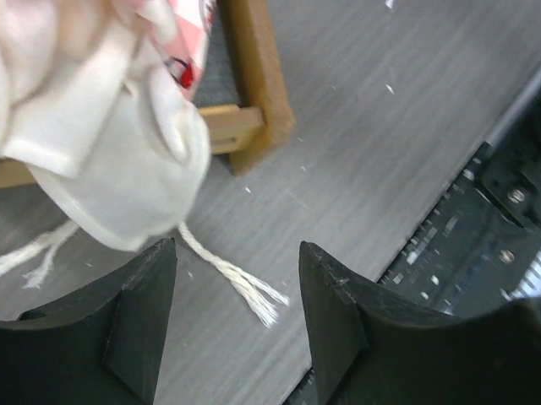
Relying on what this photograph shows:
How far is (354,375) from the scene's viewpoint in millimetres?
78

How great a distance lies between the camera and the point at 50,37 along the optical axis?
131 millimetres

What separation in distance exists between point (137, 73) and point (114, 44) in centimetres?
1.4

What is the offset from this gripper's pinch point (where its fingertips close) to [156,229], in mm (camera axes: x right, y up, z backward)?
(-44, 5, -34)

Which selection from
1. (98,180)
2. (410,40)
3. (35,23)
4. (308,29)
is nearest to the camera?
(35,23)

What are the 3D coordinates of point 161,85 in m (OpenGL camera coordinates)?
(-0.047, 0.050, -0.154)

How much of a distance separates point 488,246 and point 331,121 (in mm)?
180

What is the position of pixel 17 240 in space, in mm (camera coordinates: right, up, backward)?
(-172, -26, -233)

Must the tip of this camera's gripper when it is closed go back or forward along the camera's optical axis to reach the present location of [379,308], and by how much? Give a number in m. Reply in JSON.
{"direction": "back", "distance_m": 0.069}

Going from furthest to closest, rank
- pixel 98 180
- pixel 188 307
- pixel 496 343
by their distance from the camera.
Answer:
pixel 188 307
pixel 98 180
pixel 496 343

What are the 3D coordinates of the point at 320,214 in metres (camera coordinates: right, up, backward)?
(0.040, -0.010, -0.299)

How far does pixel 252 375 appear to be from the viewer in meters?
0.269

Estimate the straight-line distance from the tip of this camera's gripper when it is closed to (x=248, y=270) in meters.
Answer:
0.133

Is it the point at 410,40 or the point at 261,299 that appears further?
the point at 410,40

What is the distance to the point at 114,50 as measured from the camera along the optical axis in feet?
0.478

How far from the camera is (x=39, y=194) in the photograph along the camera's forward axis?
9.46 inches

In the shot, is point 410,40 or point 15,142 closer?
point 15,142

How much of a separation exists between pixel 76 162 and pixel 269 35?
11.0 cm

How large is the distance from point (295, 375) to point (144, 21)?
256 millimetres

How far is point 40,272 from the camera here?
0.771 ft

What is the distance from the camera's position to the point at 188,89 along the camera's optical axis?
0.533ft

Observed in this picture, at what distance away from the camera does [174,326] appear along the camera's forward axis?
0.844 feet

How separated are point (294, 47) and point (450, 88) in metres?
0.152

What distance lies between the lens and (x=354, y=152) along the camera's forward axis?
31.3 centimetres

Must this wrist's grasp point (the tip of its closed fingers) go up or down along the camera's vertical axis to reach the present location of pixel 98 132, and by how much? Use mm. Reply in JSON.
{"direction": "up", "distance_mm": 48}

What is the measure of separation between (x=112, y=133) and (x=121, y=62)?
3.0 centimetres

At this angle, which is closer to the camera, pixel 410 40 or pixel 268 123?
pixel 268 123
